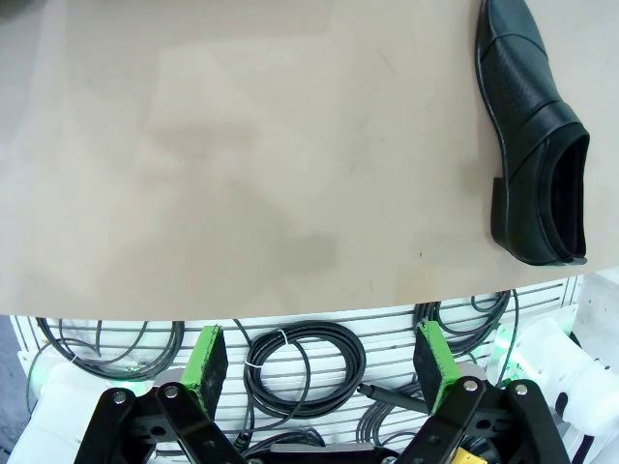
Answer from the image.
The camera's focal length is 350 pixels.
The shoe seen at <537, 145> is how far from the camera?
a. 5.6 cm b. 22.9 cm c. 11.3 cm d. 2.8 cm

b

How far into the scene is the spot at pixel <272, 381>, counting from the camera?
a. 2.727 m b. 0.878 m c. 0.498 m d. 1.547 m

c

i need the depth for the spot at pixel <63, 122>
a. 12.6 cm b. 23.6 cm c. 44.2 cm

b

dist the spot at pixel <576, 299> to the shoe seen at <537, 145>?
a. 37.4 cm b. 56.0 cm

b

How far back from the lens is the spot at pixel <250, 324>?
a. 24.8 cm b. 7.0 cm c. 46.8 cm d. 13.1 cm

c

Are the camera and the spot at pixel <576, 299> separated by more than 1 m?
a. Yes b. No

b

